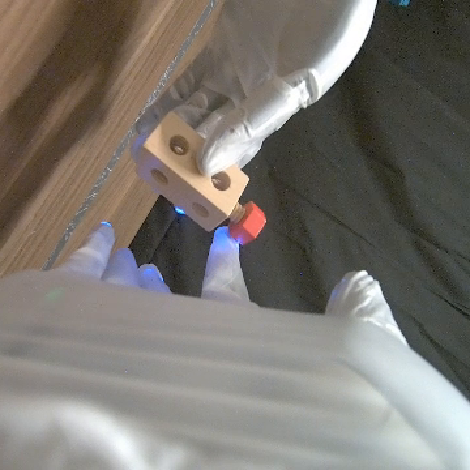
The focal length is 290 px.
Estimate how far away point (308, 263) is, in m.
0.633
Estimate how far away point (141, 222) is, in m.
0.607
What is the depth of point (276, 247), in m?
0.635
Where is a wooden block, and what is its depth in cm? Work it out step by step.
Pixel: (206, 195)
Edge pixels: (149, 138), (232, 209)
Size in pixels = sqrt((232 - 149)^2 + (209 - 138)^2) = 109 px
True size ≈ 6.0 cm
Depth = focal length * true size / size in pixels = 290 * 6.0 / 109 = 16.0 cm
